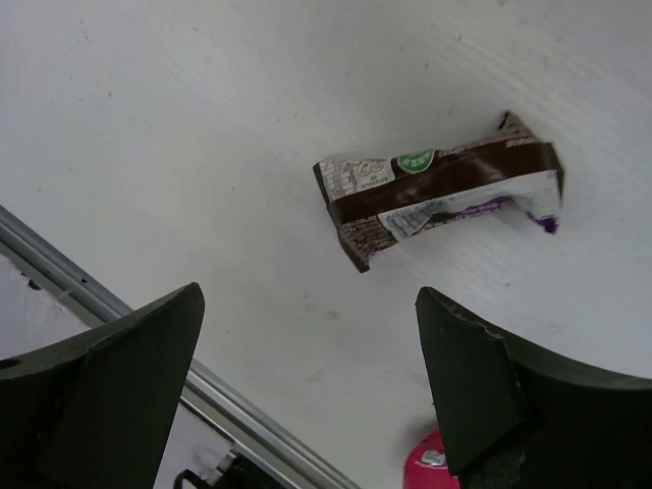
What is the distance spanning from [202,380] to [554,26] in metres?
0.304

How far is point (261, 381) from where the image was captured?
284mm

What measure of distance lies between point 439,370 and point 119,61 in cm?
23.9

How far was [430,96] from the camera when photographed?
187mm

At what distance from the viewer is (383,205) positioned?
176mm

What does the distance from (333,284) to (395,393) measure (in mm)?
82

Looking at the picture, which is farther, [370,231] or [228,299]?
[228,299]

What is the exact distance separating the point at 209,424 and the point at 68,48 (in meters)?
0.277

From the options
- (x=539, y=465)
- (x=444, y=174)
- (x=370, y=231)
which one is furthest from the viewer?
(x=370, y=231)

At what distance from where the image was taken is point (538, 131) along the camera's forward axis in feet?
0.585

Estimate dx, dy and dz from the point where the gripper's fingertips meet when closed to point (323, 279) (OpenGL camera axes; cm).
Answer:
(0.5, -0.1, -9.0)

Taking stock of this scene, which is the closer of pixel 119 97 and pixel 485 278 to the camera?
pixel 485 278

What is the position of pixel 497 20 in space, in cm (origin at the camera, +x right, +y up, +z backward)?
(7.3, 9.8, -16.8)

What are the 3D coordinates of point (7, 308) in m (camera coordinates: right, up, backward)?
(-0.277, -0.050, -0.343)

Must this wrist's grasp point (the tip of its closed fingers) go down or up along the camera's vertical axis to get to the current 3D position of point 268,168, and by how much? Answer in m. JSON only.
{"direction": "up", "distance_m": 0.063}

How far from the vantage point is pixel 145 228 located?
26.8 cm

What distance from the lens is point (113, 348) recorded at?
0.087 m

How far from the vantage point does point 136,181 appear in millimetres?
256

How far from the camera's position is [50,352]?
0.083 m

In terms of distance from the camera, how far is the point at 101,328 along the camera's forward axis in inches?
3.92

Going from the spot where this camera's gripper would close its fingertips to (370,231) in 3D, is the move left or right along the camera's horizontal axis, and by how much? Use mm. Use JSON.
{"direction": "right", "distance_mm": 27}

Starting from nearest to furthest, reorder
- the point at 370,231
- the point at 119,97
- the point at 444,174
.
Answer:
1. the point at 444,174
2. the point at 370,231
3. the point at 119,97

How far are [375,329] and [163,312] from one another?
151mm

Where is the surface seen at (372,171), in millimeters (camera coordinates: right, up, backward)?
(21, 35, -179)

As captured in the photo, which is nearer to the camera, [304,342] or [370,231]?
[370,231]

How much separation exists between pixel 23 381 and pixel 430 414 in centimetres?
23.4

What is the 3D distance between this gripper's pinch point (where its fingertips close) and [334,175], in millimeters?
70
